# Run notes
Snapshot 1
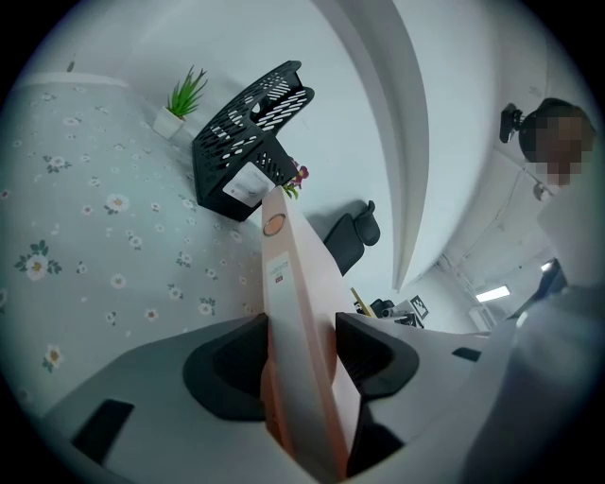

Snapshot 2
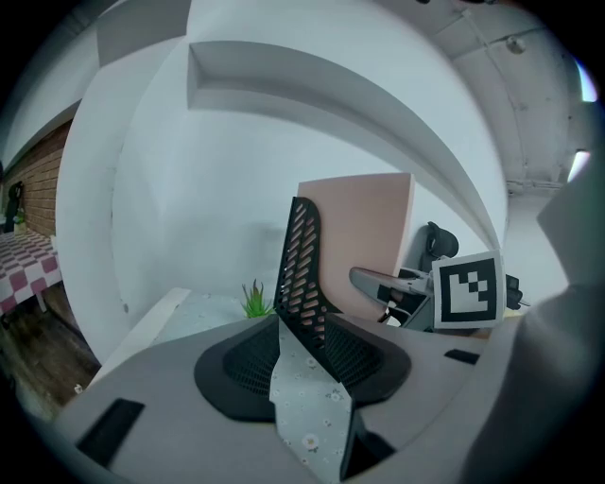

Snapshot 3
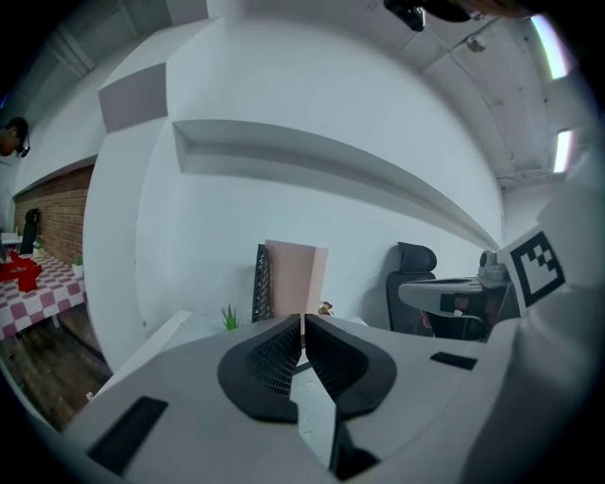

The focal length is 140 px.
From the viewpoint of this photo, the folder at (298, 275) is 31.7cm away.
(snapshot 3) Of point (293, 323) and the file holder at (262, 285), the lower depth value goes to point (293, 323).
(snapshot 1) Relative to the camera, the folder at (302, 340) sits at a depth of 7.5cm.
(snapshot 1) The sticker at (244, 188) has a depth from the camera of 18.6cm.
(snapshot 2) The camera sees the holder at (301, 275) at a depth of 30.6cm.
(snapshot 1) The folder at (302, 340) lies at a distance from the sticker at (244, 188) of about 19.3cm.
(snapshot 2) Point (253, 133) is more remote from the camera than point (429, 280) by 23.7cm.
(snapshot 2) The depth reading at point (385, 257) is 17.7cm.
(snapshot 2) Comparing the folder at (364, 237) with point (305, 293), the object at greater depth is point (305, 293).
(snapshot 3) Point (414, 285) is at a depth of 13.4cm.
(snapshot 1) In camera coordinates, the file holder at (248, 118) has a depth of 17.9cm.
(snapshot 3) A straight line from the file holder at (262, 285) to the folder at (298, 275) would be 16.3cm long.
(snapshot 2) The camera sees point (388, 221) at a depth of 17.7cm.
